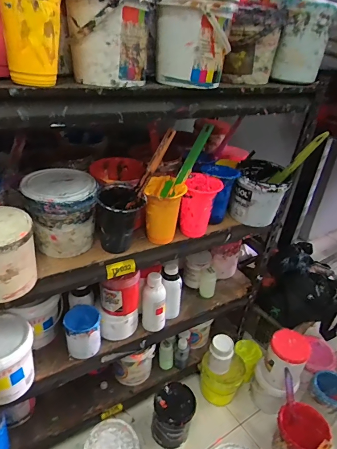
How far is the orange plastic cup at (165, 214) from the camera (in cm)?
66.9
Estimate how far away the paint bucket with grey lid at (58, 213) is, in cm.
62.5
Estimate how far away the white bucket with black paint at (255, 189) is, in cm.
80.7
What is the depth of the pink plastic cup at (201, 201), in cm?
71.5
